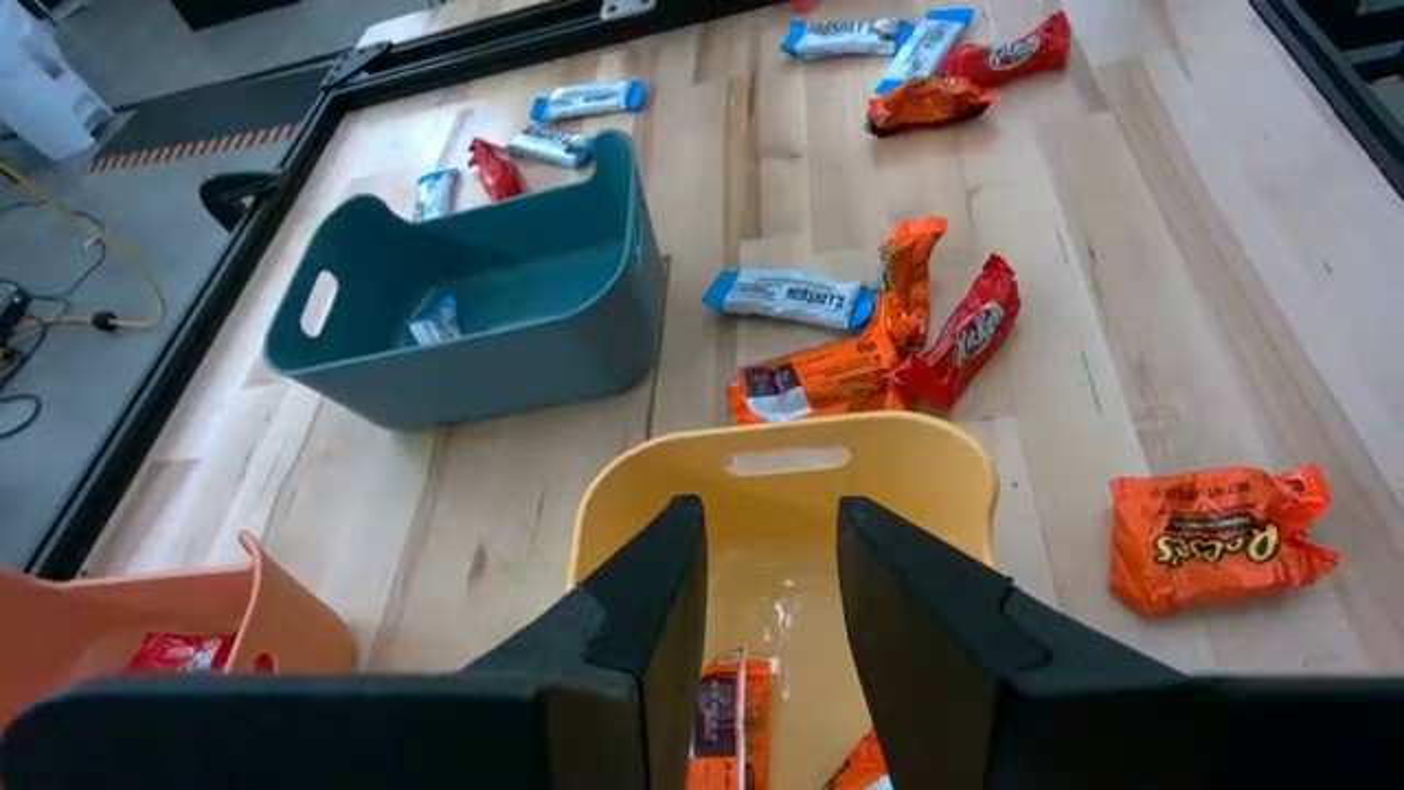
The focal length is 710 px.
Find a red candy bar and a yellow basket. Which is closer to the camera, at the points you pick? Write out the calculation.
Red candy bar: at (933, 374), depth ≈ 32.1 cm
Yellow basket: at (773, 472), depth ≈ 27.1 cm
Comparison: 27.1 < 32.1
Answer: yellow basket
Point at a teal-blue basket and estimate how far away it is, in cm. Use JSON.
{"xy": [542, 262], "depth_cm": 45.6}
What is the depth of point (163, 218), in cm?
254.4
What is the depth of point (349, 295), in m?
0.425
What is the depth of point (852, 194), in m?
0.430
